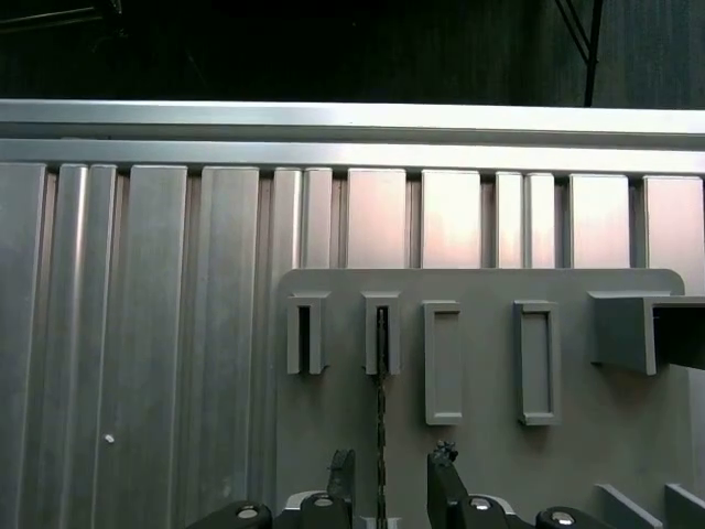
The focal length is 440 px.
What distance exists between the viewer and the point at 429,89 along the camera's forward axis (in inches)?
40.71

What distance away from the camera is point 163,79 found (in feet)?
3.460

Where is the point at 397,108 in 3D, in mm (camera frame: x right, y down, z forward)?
(25, -87, 233)

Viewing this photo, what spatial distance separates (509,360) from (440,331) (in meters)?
0.040

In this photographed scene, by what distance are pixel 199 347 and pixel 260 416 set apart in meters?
0.048

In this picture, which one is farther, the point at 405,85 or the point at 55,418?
the point at 405,85

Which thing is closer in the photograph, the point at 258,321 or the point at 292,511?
the point at 292,511

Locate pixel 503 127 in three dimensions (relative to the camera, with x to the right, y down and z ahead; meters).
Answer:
(0.082, -0.076, 0.232)

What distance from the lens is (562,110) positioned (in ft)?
0.768

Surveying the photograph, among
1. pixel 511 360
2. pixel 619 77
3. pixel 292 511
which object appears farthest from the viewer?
pixel 619 77

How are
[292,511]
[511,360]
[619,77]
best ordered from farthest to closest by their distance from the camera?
[619,77] → [511,360] → [292,511]

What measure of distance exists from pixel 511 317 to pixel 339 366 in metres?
0.090

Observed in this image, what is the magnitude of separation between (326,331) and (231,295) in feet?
0.176

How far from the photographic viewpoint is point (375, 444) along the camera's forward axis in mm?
219

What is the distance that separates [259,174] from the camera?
23.5cm

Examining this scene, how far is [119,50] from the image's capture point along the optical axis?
1069 millimetres

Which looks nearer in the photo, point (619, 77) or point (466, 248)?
point (466, 248)

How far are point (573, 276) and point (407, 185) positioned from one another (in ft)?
0.322

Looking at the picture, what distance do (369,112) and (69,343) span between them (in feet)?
0.655

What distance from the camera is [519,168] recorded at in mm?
232

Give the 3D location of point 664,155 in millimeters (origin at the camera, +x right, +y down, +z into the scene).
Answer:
(169, -61, 232)

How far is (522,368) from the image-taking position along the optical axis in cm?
21.2

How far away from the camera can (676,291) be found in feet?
0.727
